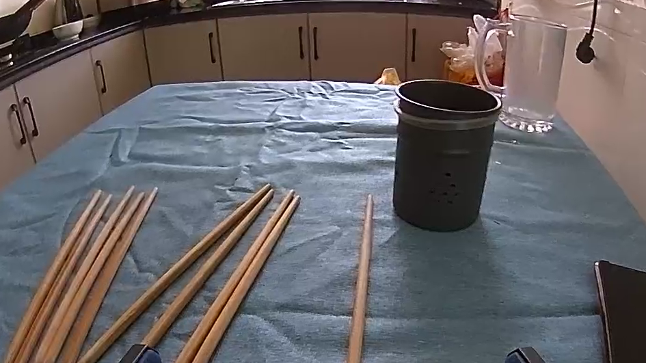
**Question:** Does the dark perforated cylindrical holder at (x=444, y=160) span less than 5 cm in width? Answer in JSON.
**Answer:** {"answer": false}

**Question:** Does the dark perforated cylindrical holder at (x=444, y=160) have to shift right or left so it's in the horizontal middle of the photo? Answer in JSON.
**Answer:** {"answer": "left"}

